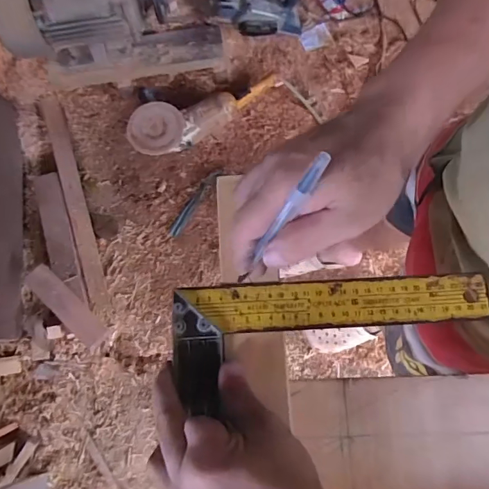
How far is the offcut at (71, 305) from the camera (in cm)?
126.2
